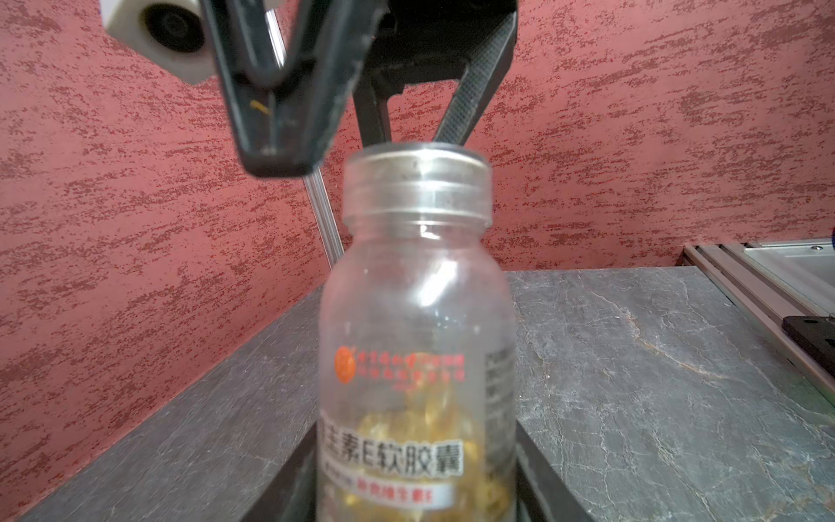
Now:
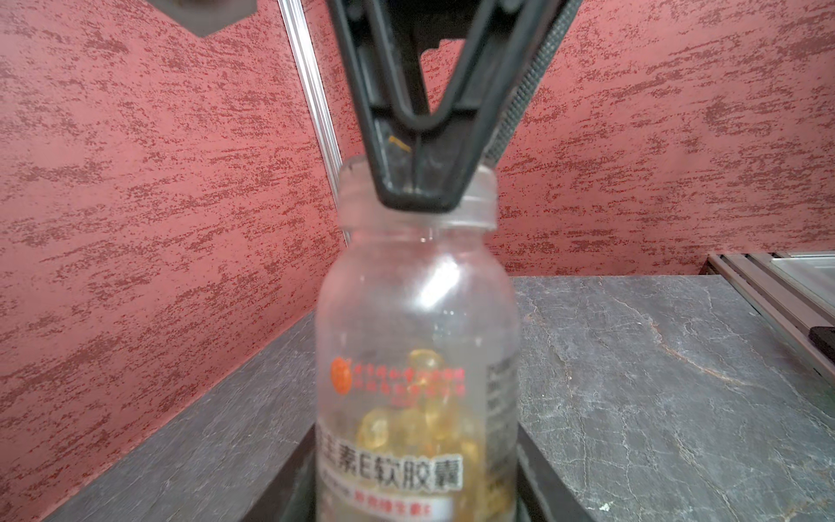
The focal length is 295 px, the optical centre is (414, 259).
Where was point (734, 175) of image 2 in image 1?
[708, 165]
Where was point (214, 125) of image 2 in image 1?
[169, 115]
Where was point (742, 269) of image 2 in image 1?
[716, 260]
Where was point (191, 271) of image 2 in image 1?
[145, 274]
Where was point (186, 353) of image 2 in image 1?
[141, 363]
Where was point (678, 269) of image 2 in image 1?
[655, 261]
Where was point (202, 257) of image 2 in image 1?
[158, 259]
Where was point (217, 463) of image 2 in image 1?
[170, 484]
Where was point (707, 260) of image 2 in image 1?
[683, 251]
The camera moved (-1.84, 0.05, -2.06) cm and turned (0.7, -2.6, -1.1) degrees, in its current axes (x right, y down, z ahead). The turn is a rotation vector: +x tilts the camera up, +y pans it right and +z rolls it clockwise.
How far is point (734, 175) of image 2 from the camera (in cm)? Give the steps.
Match in image 1: (708, 165)
Lens distortion: small
Corrected for the turn = (708, 165) rotated by (-0.7, 2.6, 1.1) degrees = (737, 171)
Disparity in y = 171 - 175 = -4 px, too small to triangulate
Depth ~ 45.1 cm
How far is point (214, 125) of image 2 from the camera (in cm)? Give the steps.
Match in image 1: (169, 115)
Lens distortion: small, but non-square pixels can throw off triangulation
Depth ~ 49.9 cm
